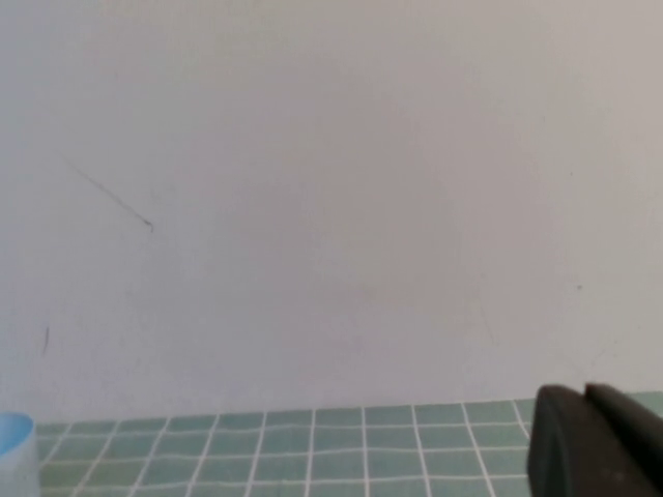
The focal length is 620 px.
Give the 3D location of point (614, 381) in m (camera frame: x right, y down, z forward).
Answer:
(0.253, 0.110, 0.549)

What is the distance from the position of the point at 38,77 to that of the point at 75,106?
0.034 m

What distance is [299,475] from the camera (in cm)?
47.2

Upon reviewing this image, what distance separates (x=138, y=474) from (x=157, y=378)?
9.4cm

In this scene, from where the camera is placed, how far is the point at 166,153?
507 millimetres

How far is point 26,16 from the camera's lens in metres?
0.482

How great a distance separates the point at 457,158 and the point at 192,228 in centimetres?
22.4

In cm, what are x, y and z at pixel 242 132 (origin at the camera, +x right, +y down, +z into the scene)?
(-6.4, -9.9, 50.0)

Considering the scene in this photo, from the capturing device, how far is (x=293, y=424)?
0.537 m

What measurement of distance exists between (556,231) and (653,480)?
457 mm

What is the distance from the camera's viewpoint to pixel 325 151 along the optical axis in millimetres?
502

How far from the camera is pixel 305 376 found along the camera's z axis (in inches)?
21.80

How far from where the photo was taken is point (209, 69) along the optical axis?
48.8cm

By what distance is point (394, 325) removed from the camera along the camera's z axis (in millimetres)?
540

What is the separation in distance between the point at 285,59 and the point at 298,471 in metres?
0.316

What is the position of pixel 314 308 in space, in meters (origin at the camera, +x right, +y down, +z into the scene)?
(-0.008, 0.045, 0.538)

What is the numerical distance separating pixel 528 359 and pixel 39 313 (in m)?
0.425

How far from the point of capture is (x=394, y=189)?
1.670 feet
